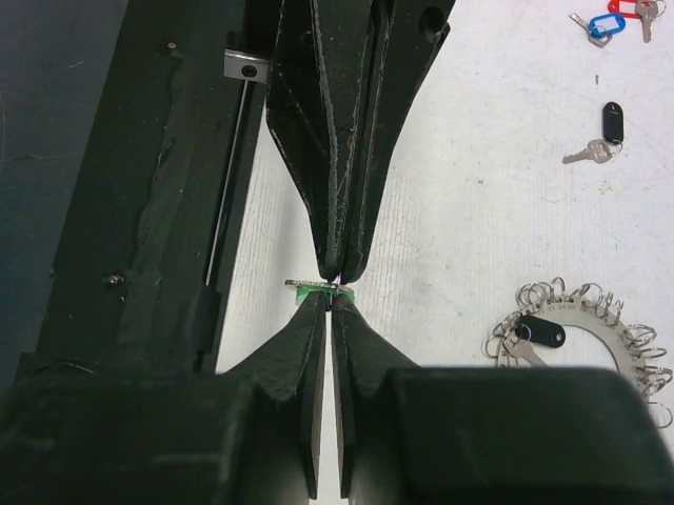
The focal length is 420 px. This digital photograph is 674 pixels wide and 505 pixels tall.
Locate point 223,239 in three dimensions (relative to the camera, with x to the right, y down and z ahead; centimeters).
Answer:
(-10.1, -1.1, 37.8)

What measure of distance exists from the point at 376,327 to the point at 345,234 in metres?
0.249

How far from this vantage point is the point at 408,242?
1.263 feet

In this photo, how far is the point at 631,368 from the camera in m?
0.367

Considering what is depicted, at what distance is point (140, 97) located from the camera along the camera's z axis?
403 mm

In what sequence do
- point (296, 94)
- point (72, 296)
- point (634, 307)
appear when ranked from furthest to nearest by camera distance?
point (634, 307) > point (72, 296) > point (296, 94)

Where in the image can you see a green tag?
[304, 296]

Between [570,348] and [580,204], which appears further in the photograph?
[580,204]

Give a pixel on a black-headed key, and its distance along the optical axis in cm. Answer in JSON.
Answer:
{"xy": [537, 335], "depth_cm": 36.3}

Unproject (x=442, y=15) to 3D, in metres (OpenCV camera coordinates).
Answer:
(0.031, -0.068, 0.119)

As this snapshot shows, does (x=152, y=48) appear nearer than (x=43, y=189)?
No

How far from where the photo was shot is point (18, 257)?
36.1 cm

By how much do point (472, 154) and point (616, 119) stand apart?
16.1 centimetres

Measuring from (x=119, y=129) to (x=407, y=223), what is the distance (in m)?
0.288

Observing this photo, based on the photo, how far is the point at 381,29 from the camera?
0.117m

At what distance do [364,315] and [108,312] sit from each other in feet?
0.724

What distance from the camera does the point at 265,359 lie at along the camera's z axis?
0.284ft

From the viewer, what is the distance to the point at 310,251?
1.241 feet

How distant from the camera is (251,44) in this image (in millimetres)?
161
